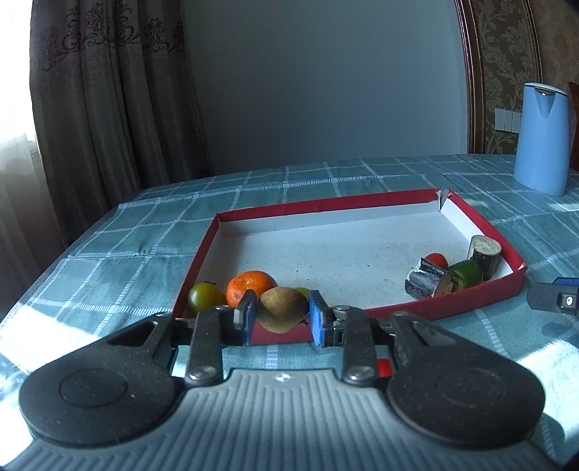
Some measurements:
### What distance is the spot at pixel [340, 90] from the camera at?
1.005 metres

### camera to the spot at pixel [139, 208] longer than camera to the spot at pixel [451, 60]? Yes or no?
no

### need distance the spot at pixel [340, 90] to the spot at pixel [204, 322]
1.138 metres

### When you look at this photo, can you tell me which of the two, the spot at pixel [204, 322] or the spot at pixel [156, 143], is positioned farther away from the camera that took it?
the spot at pixel [156, 143]

### How much distance separates the camera from the spot at pixel [326, 91]?
1.025 metres

### the spot at pixel [304, 257] further than 0.4 metres from cam
Yes or no?
no

